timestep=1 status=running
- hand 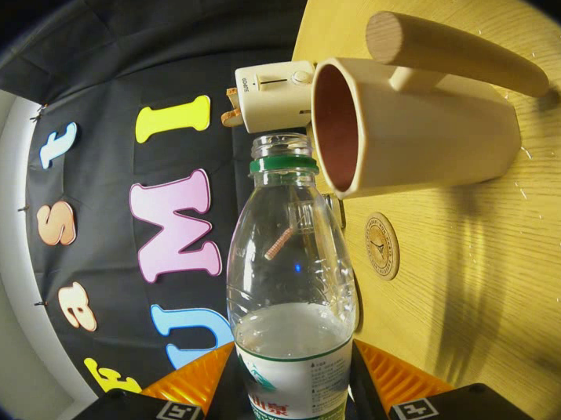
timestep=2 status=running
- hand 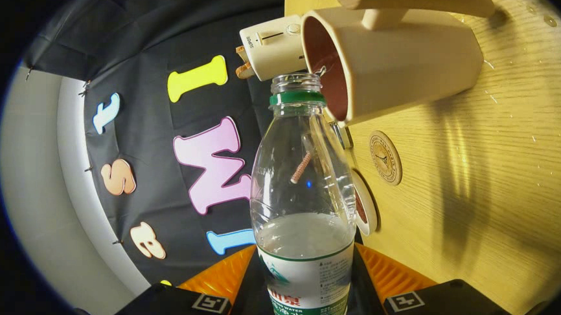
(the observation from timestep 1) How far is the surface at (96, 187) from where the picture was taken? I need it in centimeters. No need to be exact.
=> About 77 cm.
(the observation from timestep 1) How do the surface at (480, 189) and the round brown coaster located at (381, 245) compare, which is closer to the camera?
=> The surface at (480, 189).
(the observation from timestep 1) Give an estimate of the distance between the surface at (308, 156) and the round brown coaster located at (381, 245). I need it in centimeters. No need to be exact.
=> About 27 cm.
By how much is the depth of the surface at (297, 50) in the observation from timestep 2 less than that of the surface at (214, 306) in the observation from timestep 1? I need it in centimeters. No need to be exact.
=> 33 cm.
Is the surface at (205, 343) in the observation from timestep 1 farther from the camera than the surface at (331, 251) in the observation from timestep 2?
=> Yes.
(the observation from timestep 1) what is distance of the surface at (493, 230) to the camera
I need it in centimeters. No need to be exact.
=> About 15 cm.
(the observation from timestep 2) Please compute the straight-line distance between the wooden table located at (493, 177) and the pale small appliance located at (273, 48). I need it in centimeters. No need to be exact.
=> About 45 cm.
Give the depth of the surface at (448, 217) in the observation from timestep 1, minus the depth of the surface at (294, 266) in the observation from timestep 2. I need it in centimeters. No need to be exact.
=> 11 cm.
